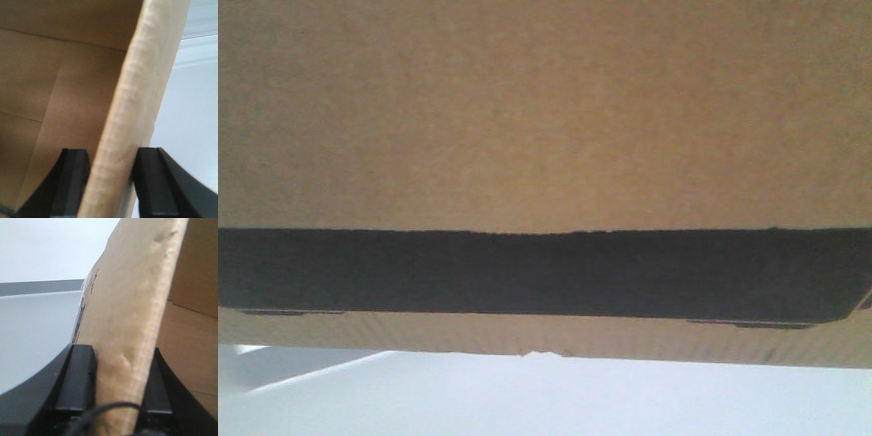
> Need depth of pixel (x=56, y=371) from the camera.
about 8.5 centimeters
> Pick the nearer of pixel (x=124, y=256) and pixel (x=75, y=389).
pixel (x=75, y=389)
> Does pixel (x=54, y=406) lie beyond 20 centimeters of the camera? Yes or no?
no
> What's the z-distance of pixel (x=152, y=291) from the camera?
about 7.6 centimeters
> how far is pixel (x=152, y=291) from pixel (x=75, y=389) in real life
about 4.4 centimeters
